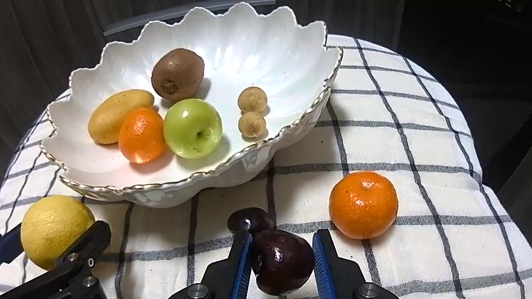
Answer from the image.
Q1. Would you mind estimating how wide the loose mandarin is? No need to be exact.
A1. About 0.04 meters, judging by the image.

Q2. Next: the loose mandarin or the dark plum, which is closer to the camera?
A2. Closer: the dark plum

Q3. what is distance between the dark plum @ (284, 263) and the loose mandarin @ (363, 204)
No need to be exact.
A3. approx 0.08 meters

